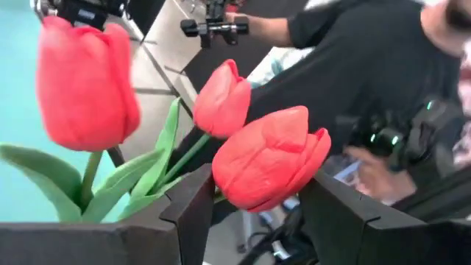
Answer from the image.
### What is the fingertip distance to the red tulip at (268, 159)? Give it in cm. Tell me briefly.
Straight-line range from the fingertips to the red tulip at (268, 159): 3 cm.

